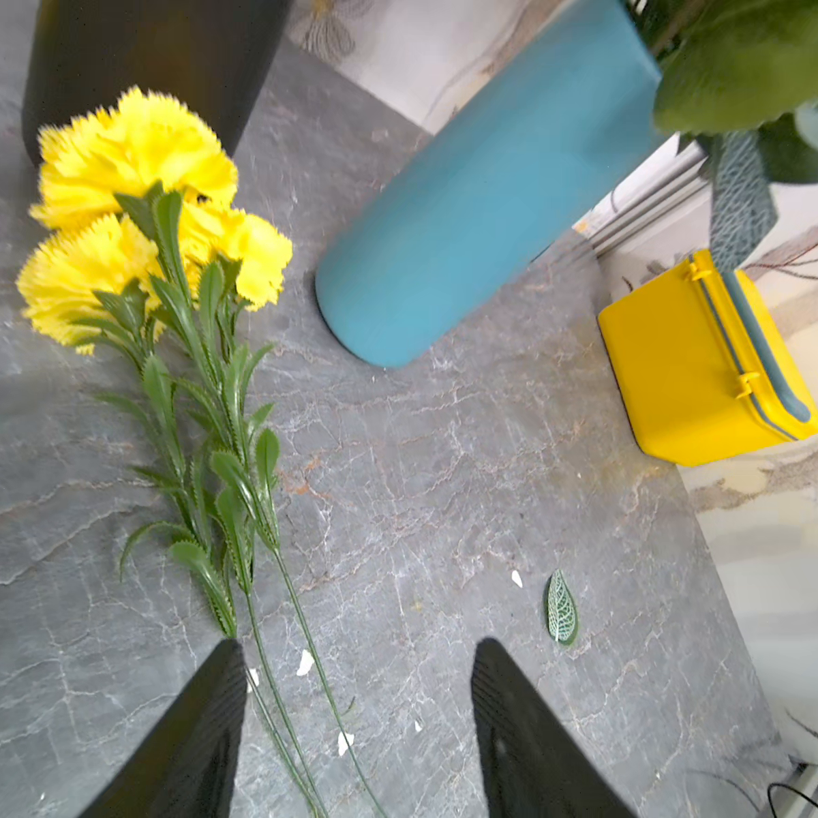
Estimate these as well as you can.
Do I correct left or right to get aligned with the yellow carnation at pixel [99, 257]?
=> left
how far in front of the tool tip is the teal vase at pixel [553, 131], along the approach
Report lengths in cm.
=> about 16.6 centimetres
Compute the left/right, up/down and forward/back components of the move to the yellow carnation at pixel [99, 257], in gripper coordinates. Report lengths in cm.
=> left 10.2 centimetres / up 5.5 centimetres / forward 12.7 centimetres
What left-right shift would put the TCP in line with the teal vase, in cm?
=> right 8.8 centimetres
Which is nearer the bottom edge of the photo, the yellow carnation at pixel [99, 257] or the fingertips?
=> the fingertips
